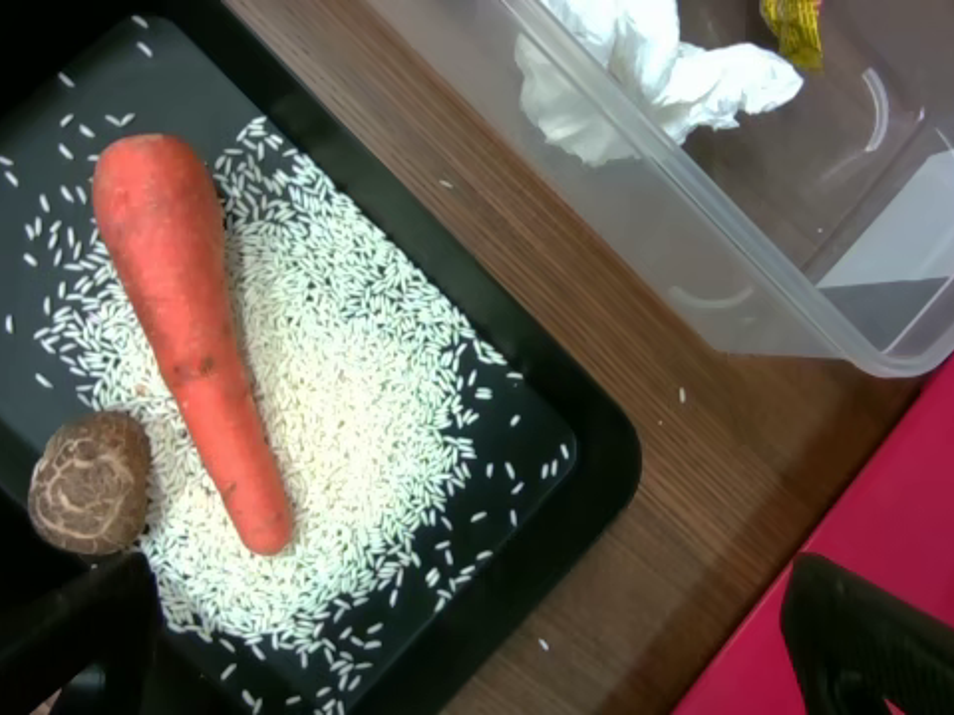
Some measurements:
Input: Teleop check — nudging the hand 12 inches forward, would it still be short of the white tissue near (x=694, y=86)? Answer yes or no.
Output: No.
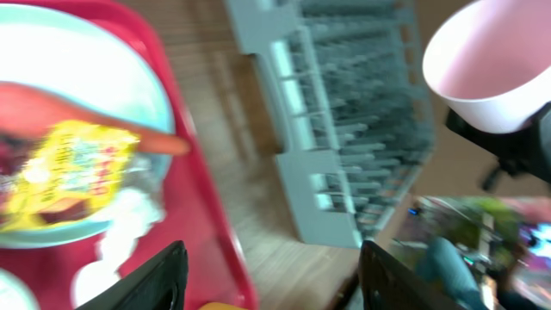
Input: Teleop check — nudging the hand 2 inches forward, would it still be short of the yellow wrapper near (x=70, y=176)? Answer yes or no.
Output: Yes.
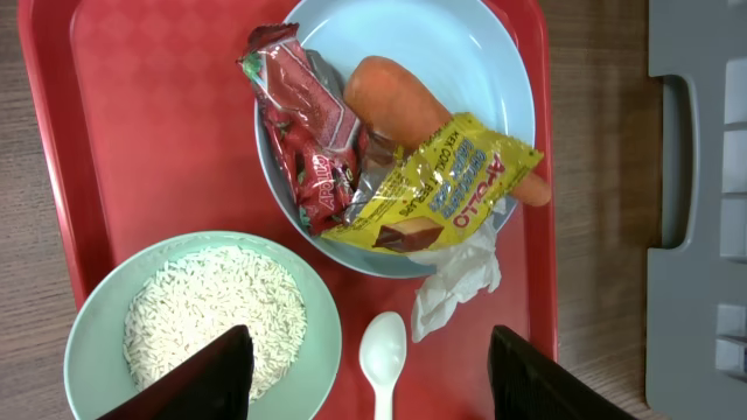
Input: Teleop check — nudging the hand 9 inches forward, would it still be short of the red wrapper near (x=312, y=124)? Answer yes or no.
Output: No.
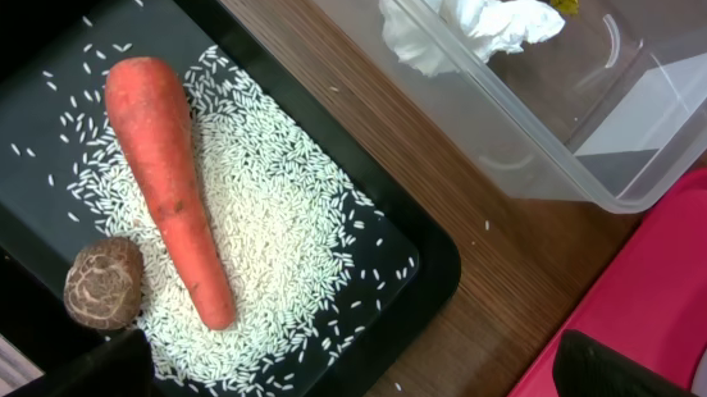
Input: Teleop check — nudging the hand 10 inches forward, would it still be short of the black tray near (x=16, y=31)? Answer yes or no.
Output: No.
